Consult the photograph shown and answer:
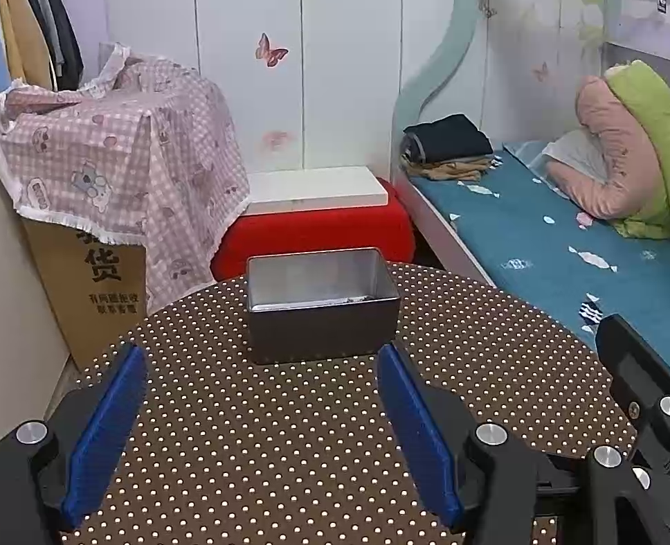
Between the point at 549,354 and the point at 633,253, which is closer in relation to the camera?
the point at 549,354

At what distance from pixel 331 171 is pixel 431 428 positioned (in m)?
1.725

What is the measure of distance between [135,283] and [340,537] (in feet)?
3.263

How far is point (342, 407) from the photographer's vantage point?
1.234ft

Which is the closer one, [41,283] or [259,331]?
[259,331]

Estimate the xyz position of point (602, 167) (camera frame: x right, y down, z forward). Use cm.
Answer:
(101.6, -35.8, 134.1)

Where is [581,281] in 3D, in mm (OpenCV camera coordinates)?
(686, 36, 1048)

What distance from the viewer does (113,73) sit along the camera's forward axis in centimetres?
124.5

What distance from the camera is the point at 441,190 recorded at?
59.41 inches

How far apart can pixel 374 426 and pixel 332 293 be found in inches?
5.26

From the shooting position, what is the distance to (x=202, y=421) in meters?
0.353

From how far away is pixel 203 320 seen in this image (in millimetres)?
469

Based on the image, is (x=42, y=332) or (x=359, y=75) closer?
(x=42, y=332)

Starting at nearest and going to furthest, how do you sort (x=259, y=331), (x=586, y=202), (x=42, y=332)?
(x=259, y=331)
(x=42, y=332)
(x=586, y=202)

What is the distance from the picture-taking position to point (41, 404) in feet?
3.257

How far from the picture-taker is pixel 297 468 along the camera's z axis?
0.320 m

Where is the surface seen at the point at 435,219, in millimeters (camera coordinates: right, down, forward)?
(347, -178, 1441)

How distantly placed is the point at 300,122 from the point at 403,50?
53.2cm

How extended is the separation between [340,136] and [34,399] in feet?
4.917

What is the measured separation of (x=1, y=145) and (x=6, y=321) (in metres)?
0.457

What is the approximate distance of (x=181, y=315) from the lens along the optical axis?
47.5cm

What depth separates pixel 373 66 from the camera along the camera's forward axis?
1593mm

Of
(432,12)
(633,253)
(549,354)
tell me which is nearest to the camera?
(549,354)
